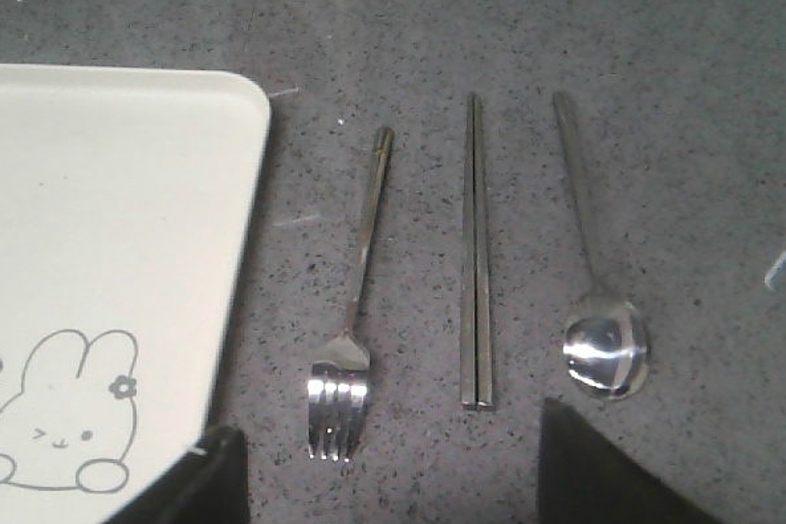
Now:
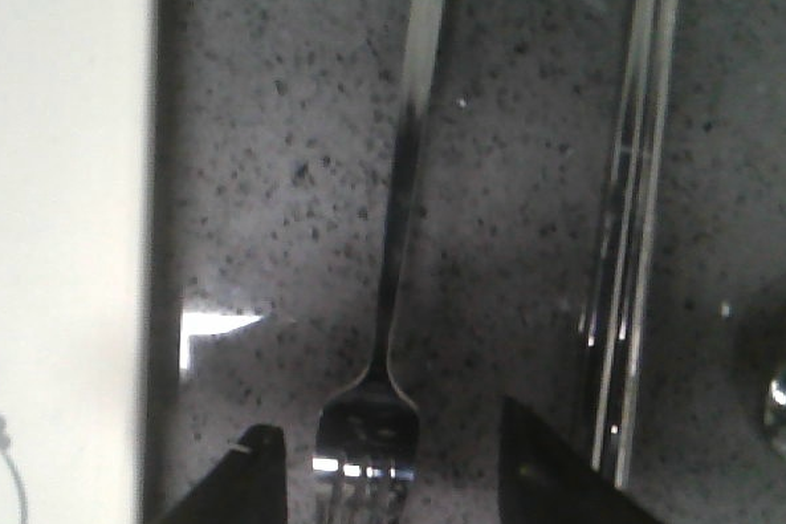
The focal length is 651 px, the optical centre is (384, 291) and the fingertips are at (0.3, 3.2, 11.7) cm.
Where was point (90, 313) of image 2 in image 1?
[196, 327]
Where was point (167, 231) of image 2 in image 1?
[242, 292]
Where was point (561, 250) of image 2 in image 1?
[444, 296]
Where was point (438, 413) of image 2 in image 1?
[382, 377]
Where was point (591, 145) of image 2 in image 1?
[454, 252]
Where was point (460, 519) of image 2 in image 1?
[398, 437]
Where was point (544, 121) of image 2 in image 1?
[430, 245]
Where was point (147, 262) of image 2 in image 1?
[232, 295]
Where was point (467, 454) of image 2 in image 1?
[401, 398]
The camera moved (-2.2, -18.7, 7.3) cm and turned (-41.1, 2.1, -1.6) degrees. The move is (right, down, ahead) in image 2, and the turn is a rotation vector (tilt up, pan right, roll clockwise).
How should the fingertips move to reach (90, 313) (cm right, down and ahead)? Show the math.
In image 1: (196, 327)
Lens distortion: small
Without the rotation = (196, 327) rotated by (41.1, -2.1, 1.6) degrees = (120, -228)
Shift in y = -228 − 313 = -541 px
Pixels from centre = -228 − 291 = -519 px
Depth = (focal length × move down − pixels from centre × move ahead) / shift = (651 × (-18.7) − (-519) × 7.3) / (-541) = (-12173.7 − (-3788.7)) / (-541) = -8385 / (-541) = 15.5 cm
Right of the camera = (x − centre x) × depth / focal length = (90 − 384) × 15.5 / 651 = -7.0 cm
Down from the camera = (y − centre y) × depth / focal length = (313 − 291) × 15.5 / 651 = 0.5 cm
Offset = (right, down, depth) − fingertips = (-7.0, 0.5, 15.5) − (0.3, 3.2, 11.7) = (-7.3, -2.7, 3.8) cm
Between the fingers? no
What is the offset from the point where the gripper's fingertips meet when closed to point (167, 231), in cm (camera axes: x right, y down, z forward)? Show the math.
In image 1: (242, 292)
Lens distortion: small
Without the rotation = (242, 292) rotated by (41.1, -2.1, 1.6) degrees = (172, -285)
Shift in y = -285 − 231 = -516 px
Pixels from centre = -285 − 291 = -576 px
Depth = (focal length × move down − pixels from centre × move ahead) / shift = (651 × (-18.7) − (-576) × 7.3) / (-516) = (-12173.7 − (-4204.8)) / (-516) = -7968.9 / (-516) = 15.4 cm
Right of the camera = (x − centre x) × depth / focal length = (167 − 384) × 15.4 / 651 = -5.1 cm
Down from the camera = (y − centre y) × depth / focal length = (231 − 291) × 15.4 / 651 = -1.4 cm
Offset = (right, down, depth) − fingertips = (-5.1, -1.4, 15.4) − (0.3, 3.2, 11.7) = (-5.4, -4.6, 3.7) cm
Between the fingers? no
